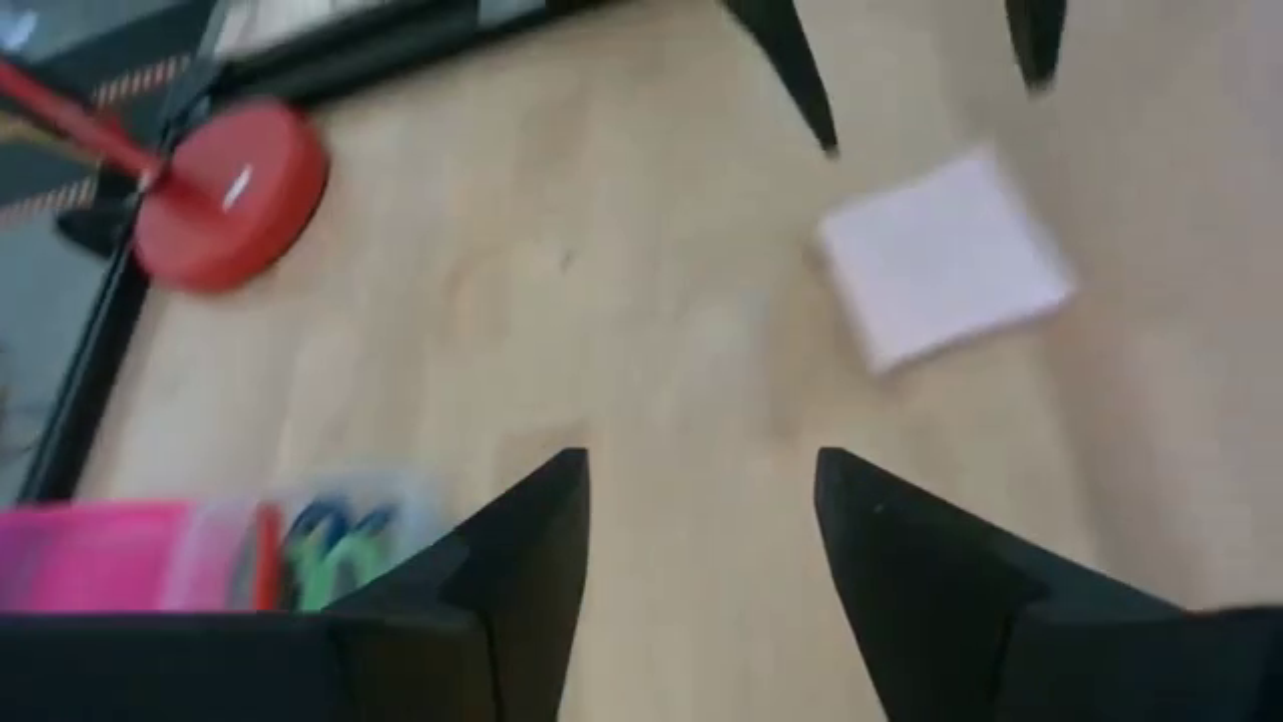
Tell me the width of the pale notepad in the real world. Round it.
8 centimeters

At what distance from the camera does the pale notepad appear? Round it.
26 centimeters

